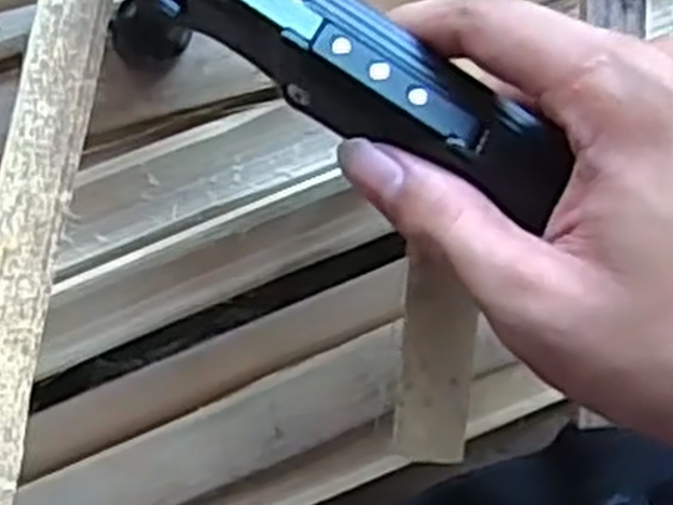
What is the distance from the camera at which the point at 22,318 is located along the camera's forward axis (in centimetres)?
25.0

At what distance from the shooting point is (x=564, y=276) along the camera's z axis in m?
0.240

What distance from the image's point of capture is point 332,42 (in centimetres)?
25.6

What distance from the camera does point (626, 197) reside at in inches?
9.18

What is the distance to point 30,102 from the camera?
0.249m

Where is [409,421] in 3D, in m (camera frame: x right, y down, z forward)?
(0.022, 0.052, 0.337)

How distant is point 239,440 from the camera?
0.355 meters

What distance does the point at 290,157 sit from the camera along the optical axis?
0.320 meters

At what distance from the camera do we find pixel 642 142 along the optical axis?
232mm

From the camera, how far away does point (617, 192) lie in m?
0.234
